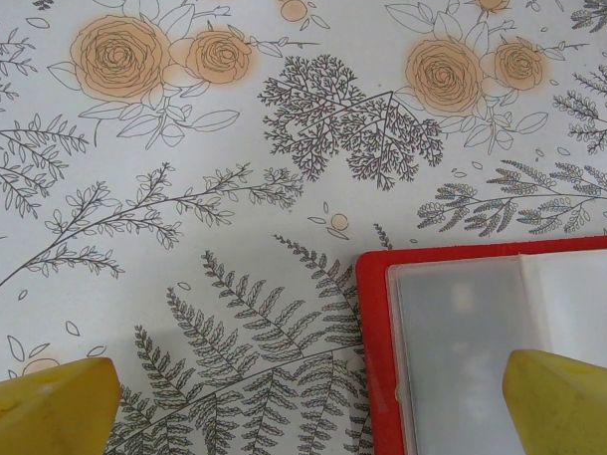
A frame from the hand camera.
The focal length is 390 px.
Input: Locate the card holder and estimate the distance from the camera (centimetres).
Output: (x=373, y=369), 14.7 cm
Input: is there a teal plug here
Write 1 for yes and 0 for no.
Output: 0
